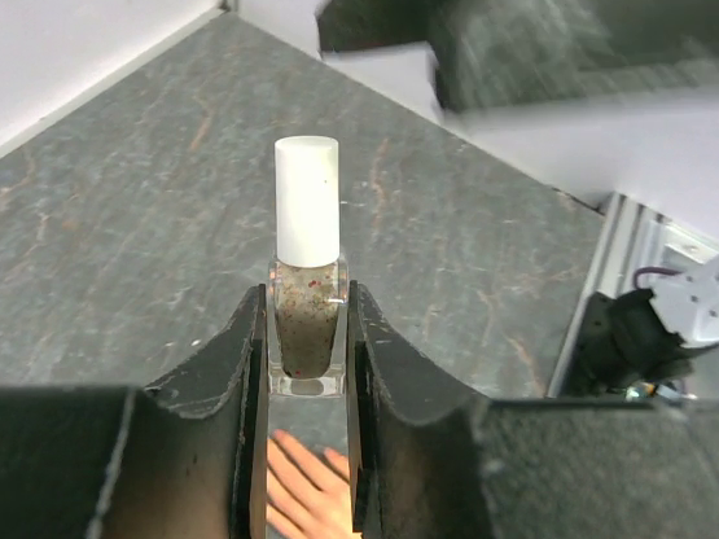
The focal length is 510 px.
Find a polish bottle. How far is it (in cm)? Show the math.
Location: (308, 271)
Endpoints: (272, 264), (346, 267)
Apparent size = √((346 - 272)² + (267 - 264)²) = 74 px
Physical size ≈ 1.9 cm
Distance = focal length × physical size / apparent size = 510 × 1.9 / 74 = 13.1 cm
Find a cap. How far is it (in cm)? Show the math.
Location: (306, 161)
Endpoints: (277, 202), (339, 201)
Apparent size = √((339 - 277)² + (202 - 201)²) = 62 px
Physical size ≈ 1.5 cm
Distance = focal length × physical size / apparent size = 510 × 1.5 / 62 = 12.3 cm
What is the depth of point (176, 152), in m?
0.686
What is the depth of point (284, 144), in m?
0.122
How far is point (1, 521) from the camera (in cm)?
2.9
